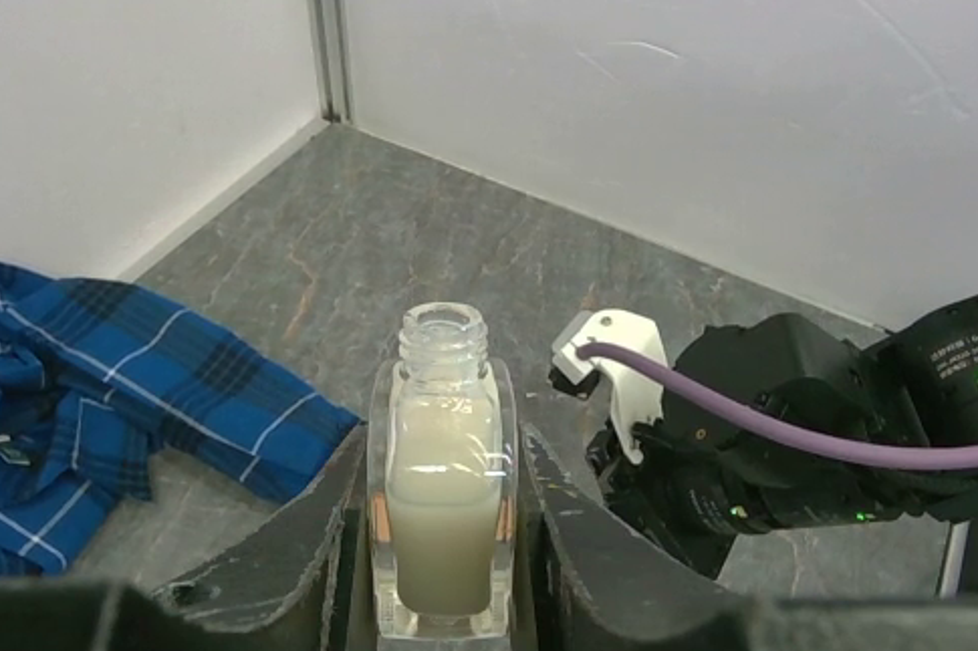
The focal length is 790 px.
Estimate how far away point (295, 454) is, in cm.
55.1
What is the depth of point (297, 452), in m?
0.551
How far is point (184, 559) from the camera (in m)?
0.558
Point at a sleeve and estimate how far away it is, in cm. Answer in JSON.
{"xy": [184, 371], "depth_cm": 59.1}
